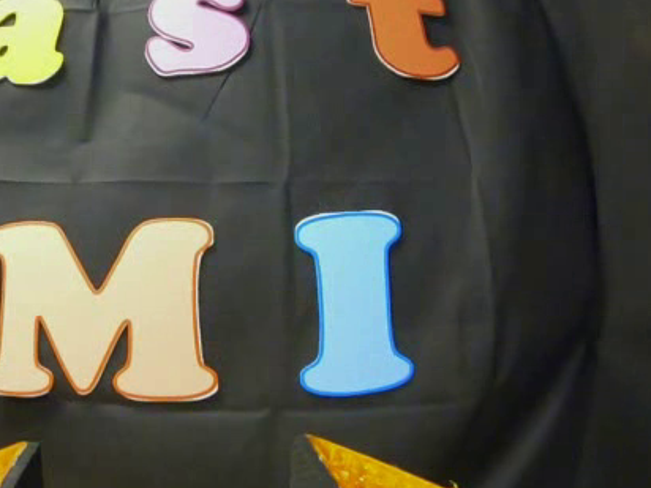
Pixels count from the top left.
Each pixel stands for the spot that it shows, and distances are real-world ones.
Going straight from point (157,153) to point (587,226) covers 0.78 m.
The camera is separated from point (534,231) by 0.82 m.
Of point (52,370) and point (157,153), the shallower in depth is point (52,370).
